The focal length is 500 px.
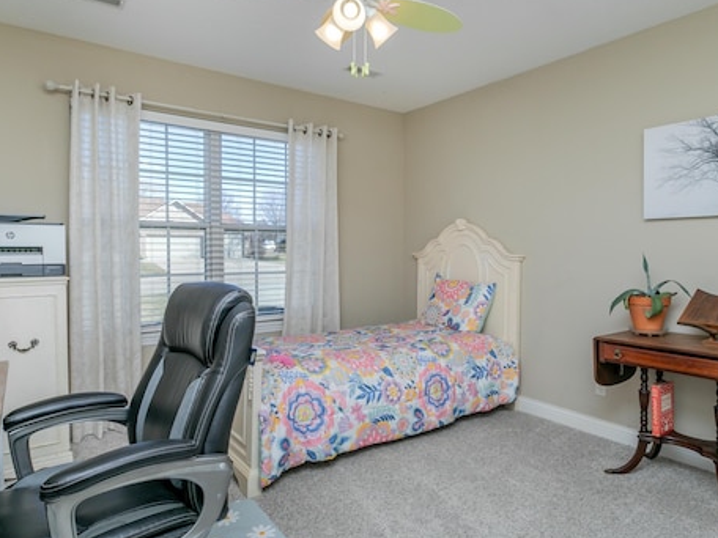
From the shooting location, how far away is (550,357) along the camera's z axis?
3486 mm

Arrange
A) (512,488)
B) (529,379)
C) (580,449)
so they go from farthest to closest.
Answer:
(529,379) → (580,449) → (512,488)

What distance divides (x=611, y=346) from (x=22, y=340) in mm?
3136

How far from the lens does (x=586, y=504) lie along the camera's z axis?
2342 millimetres

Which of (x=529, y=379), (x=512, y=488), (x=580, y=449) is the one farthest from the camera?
(x=529, y=379)

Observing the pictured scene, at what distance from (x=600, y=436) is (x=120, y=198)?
348 centimetres

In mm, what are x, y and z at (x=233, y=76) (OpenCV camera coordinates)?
(-933, -1454, 3827)

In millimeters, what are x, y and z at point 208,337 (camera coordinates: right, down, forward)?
(-462, 212, 1592)

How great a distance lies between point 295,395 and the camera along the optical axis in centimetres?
267

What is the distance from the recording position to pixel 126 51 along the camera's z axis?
11.2 ft

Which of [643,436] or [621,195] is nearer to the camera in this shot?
[643,436]

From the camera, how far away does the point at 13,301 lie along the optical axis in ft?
8.97

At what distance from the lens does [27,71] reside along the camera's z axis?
3.14 m

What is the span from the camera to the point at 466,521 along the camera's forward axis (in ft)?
7.31

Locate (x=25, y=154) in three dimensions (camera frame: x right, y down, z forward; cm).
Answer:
(-201, -69, 316)

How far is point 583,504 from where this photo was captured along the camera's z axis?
2.34 metres

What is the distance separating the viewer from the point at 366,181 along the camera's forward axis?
179 inches

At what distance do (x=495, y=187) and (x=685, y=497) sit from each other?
2.36 meters

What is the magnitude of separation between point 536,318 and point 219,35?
9.25 ft

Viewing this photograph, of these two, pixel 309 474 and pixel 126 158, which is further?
pixel 126 158

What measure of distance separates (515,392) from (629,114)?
203cm

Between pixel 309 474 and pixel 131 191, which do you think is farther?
pixel 131 191

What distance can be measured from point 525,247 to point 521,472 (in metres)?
1.62
